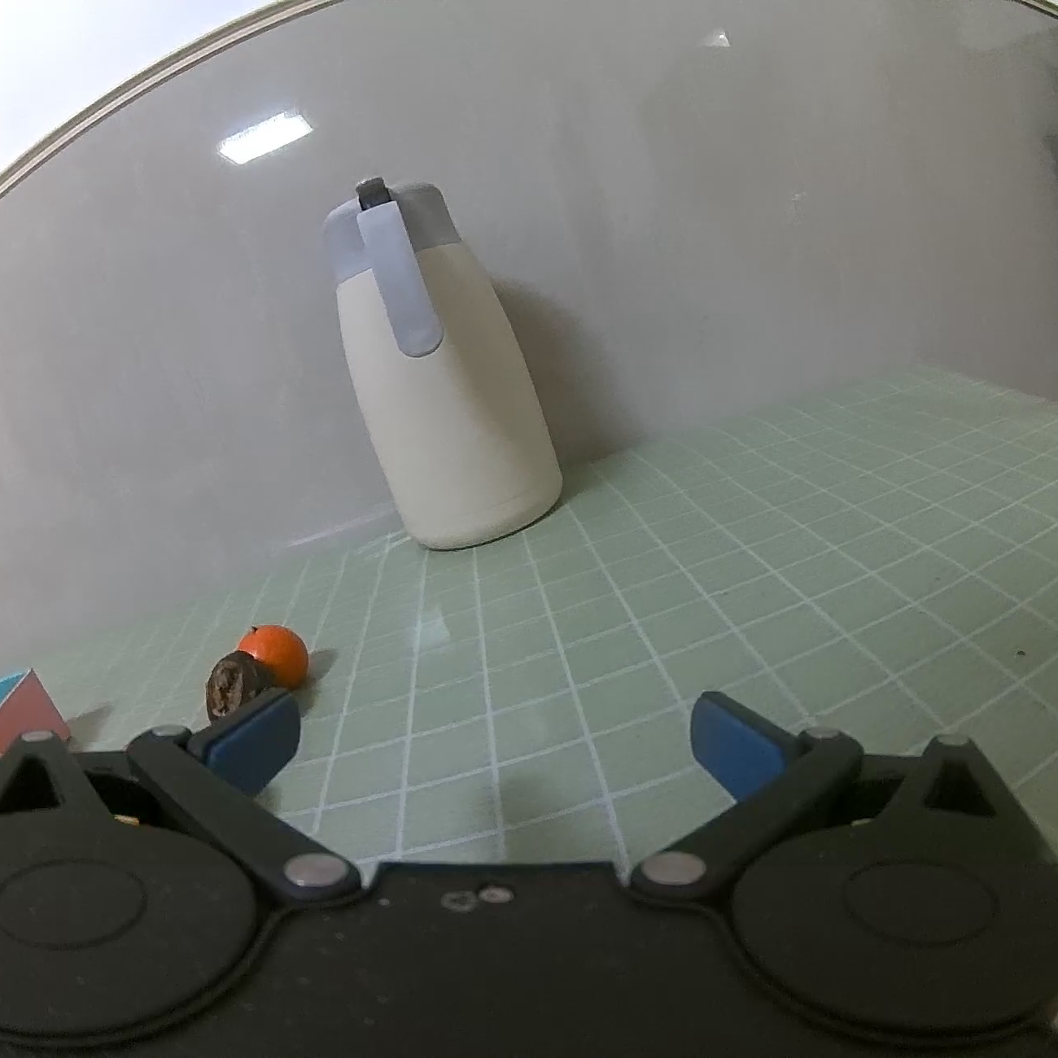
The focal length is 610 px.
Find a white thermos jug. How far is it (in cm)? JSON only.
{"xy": [410, 266], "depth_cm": 32.1}
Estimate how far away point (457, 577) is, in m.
0.388
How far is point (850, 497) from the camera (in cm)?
30.5
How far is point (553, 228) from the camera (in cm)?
46.5
